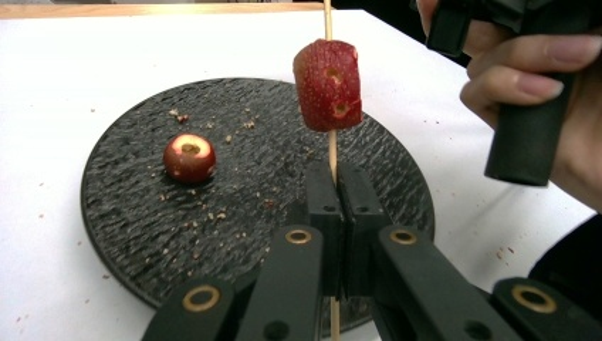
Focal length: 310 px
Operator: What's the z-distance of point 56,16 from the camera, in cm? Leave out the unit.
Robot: 33
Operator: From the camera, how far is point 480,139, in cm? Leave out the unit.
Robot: 32
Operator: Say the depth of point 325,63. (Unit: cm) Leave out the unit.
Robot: 8
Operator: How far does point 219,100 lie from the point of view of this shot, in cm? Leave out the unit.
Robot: 24
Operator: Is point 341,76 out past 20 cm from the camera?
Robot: no
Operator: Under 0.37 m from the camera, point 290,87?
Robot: yes
